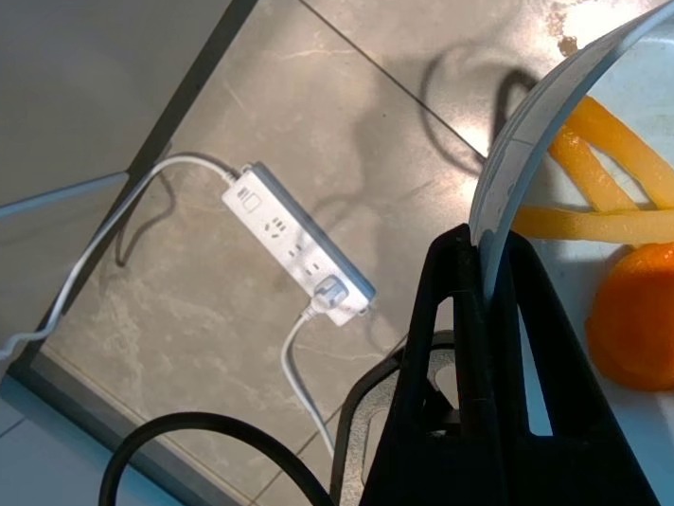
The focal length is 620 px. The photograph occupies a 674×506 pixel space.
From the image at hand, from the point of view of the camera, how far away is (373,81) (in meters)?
0.697

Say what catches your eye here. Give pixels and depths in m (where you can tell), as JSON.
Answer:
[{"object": "white power strip", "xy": [299, 245], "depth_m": 0.749}, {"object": "scraps", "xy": [672, 308]}]

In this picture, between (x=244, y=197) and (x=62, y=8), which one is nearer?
(x=62, y=8)

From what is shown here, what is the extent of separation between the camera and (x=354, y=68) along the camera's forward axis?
27.53 inches

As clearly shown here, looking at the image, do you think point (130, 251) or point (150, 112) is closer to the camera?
point (150, 112)

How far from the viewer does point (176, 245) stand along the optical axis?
834 mm

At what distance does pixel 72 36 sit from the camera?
46.0 cm

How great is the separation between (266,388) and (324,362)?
0.325ft

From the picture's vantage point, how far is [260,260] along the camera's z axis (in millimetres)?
806

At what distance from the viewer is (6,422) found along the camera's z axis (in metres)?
0.837

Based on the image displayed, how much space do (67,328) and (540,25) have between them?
0.748 meters

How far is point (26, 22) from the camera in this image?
412 mm

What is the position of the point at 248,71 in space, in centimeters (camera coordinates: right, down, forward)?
(-9.8, -20.7, 73.6)

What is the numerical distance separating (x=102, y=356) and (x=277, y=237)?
0.356 m

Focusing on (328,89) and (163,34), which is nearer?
(163,34)

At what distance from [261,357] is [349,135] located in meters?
0.328

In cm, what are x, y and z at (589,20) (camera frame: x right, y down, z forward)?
(26.1, -24.1, 61.4)

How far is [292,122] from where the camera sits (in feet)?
2.421
